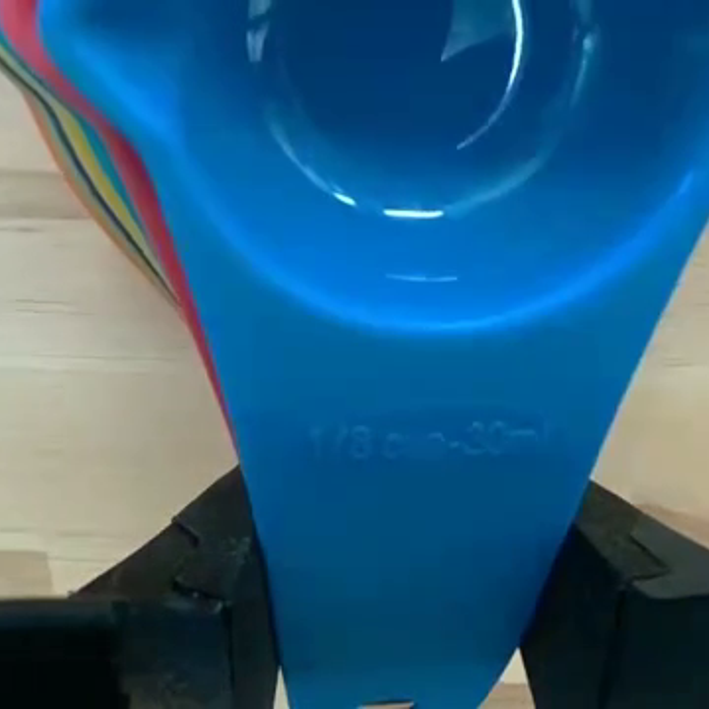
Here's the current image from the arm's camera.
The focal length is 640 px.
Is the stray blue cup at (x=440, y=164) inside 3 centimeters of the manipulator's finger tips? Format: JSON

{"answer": false}

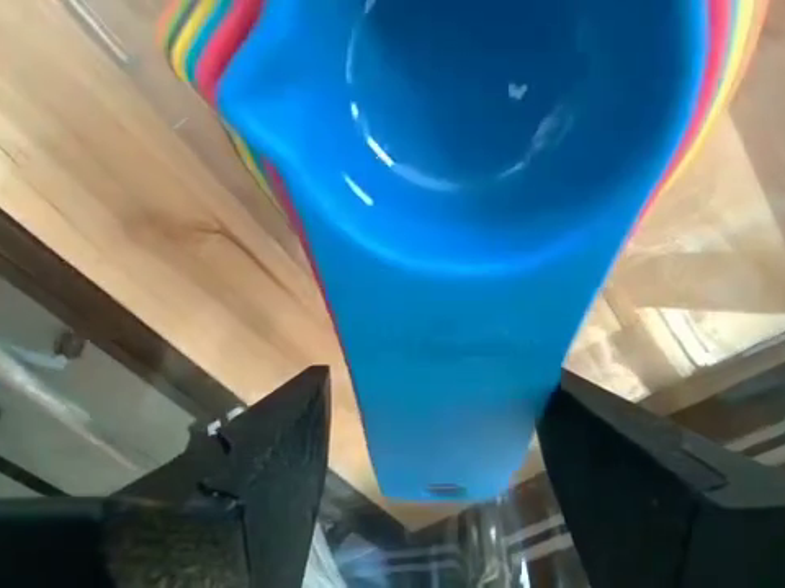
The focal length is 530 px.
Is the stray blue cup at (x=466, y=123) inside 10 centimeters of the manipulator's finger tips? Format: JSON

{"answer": true}

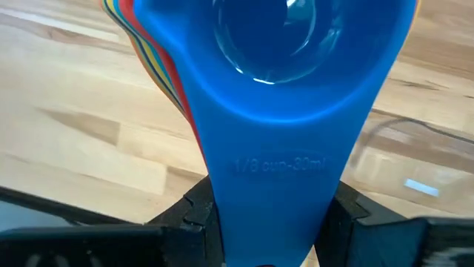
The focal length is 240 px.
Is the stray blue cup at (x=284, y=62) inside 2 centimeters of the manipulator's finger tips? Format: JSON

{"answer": false}

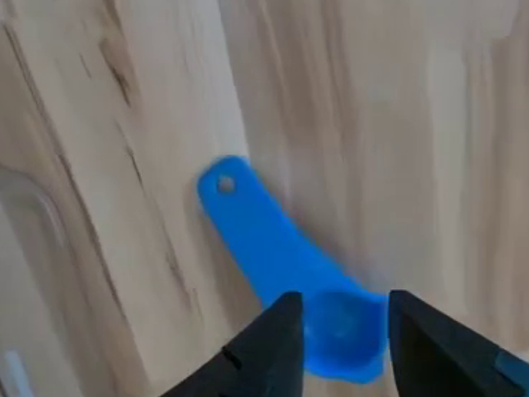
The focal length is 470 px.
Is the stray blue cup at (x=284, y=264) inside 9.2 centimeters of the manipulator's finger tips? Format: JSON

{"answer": false}

